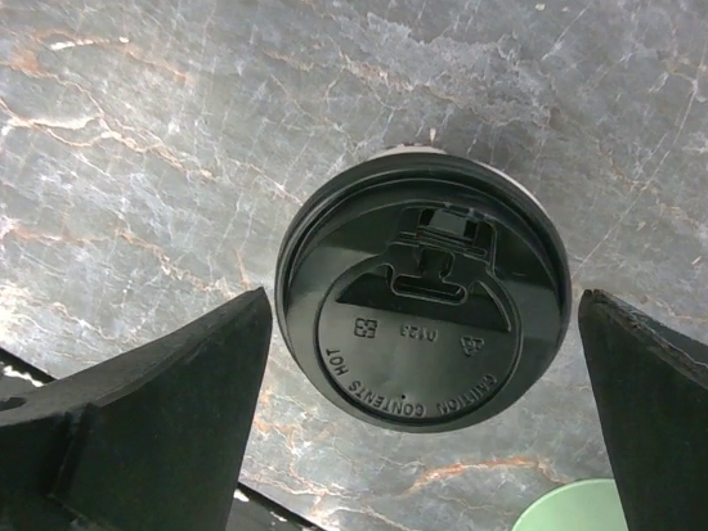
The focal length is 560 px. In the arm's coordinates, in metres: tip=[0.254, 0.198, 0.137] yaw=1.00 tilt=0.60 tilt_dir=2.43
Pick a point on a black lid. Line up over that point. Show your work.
Black lid: pixel (426, 296)
Going straight down, the gripper lands at: (421, 290)
Error right in the picture ≈ 0.002 m
Error up in the picture ≈ -0.003 m
Picture right, in the arm's axes = (cos(yaw), sin(yaw)) = (cos(1.00), sin(1.00)) = (0.540, 0.841)
Picture up, in the arm's axes = (-sin(yaw), cos(yaw)) = (-0.841, 0.540)
Move = error right * picture right + error up * picture up = 0.002 * (0.540, 0.841) + (-0.003) * (-0.841, 0.540) = (0.004, 0.000) m
Target = tip + move = (0.254, 0.198) + (0.004, 0.000) = (0.258, 0.198) m
Length of the move = sqrt(0.004^2 + 0.000^2) = 0.004 m
Lined up to begin with (within 0.02 m)? 0.004 < 0.02, so yes
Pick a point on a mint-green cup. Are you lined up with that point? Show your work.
Mint-green cup: pixel (574, 517)
Going straight down, the gripper lands at: (421, 290)
Error right in the picture ≈ 0.098 m
Error up in the picture ≈ -0.193 m
Picture right, in the arm's axes = (cos(yaw), sin(yaw)) = (cos(1.00), sin(1.00)) = (0.540, 0.841)
Picture up, in the arm's axes = (-sin(yaw), cos(yaw)) = (-0.841, 0.540)
Move = error right * picture right + error up * picture up = 0.098 * (0.540, 0.841) + (-0.193) * (-0.841, 0.540) = (0.215, -0.022) m
Target = tip + move = (0.254, 0.198) + (0.215, -0.022) = (0.469, 0.176) m
Length of the move = sqrt(0.215^2 + (-0.022)^2) = 0.216 m
Lined up (within 0.02 m)? 0.216 >= 0.02, so no
